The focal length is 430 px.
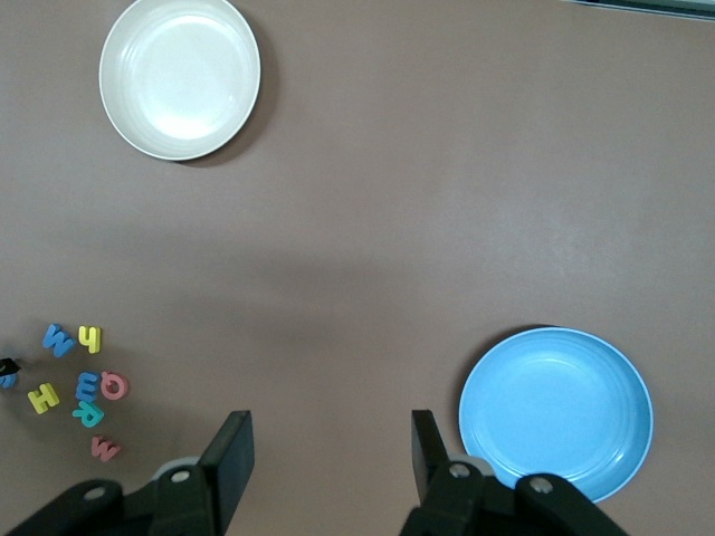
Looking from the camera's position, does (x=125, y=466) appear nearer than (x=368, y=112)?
No

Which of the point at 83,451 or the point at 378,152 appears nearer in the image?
the point at 378,152

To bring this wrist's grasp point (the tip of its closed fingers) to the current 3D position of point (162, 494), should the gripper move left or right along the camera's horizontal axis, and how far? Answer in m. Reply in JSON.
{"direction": "left", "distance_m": 0.038}

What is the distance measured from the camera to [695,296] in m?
0.458

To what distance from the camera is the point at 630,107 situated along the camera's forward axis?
45.8 centimetres

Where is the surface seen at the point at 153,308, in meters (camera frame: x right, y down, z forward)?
(-0.258, 0.049, 0.538)

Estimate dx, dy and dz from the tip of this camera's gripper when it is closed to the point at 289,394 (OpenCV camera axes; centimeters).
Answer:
(-7.3, 9.0, 35.5)

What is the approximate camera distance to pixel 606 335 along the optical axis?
0.470m

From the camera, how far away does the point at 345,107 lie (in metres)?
0.497

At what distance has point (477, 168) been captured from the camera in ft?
1.578

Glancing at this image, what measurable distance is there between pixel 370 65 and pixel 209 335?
1.223 ft

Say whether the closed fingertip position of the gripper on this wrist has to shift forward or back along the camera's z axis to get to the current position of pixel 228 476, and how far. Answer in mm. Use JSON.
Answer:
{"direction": "back", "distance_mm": 37}

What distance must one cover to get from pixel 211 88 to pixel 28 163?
0.873ft

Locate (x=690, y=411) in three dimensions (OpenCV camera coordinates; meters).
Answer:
(0.358, 0.153, 0.462)

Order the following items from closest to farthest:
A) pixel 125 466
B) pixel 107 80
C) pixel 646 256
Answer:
pixel 646 256
pixel 107 80
pixel 125 466

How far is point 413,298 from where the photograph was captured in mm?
496

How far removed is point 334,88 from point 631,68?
322mm

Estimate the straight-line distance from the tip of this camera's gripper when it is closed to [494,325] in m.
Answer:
0.360

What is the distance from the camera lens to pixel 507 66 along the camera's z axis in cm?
47.2

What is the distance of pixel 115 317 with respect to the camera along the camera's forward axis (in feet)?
1.787

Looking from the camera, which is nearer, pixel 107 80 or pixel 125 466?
pixel 107 80

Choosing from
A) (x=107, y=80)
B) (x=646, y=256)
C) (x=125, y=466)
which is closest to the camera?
(x=646, y=256)

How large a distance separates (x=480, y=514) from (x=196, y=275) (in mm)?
488

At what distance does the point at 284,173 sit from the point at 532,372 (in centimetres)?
36.1

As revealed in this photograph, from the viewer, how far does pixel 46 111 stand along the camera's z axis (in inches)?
21.48

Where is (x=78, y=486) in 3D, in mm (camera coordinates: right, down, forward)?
(-69, 53, 105)

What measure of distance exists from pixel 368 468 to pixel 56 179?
53.2 centimetres
